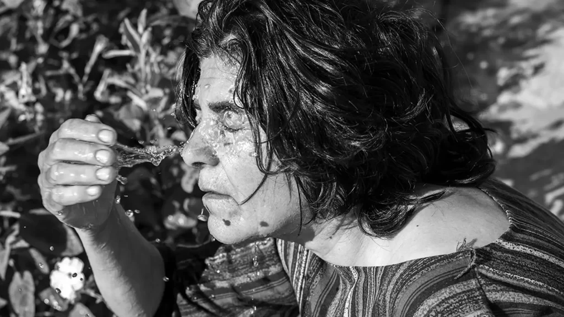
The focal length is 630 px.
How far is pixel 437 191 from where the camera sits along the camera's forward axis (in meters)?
1.86

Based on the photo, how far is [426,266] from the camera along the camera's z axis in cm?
161

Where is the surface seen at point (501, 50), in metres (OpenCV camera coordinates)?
(1.67, -0.82, 4.82)

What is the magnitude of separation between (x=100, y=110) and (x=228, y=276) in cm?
102

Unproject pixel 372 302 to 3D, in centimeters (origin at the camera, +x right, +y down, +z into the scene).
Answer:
(25, 40, 175)

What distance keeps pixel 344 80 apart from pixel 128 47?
5.31ft

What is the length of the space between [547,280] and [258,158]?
798 mm

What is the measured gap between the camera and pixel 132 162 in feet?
6.61

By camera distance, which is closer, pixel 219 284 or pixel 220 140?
pixel 220 140

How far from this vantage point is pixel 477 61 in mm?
4742

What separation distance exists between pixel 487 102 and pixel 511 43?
1.02m

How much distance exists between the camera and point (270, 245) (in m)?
2.30

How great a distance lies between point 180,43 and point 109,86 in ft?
1.24

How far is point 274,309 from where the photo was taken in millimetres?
2277

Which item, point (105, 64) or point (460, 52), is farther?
point (460, 52)

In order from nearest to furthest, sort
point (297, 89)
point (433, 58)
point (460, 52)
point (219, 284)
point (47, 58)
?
point (297, 89) → point (433, 58) → point (219, 284) → point (47, 58) → point (460, 52)

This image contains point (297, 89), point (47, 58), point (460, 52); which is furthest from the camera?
point (460, 52)

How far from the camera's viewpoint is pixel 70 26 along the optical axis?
2.96m

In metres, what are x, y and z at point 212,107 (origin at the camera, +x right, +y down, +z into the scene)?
(-0.19, -0.14, 1.71)

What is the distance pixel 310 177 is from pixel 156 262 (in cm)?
83

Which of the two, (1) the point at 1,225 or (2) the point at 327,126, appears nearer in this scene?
(2) the point at 327,126

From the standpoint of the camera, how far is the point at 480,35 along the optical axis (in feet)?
16.7

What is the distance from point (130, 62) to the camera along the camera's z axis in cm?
298
